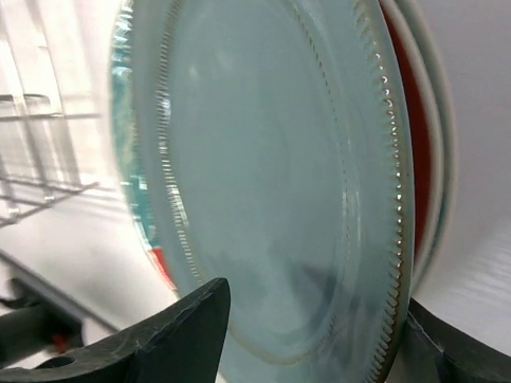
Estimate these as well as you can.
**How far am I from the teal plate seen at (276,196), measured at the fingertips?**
Roughly 49 millimetres

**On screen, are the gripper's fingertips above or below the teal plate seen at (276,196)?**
Below

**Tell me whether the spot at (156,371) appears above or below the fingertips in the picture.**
Below

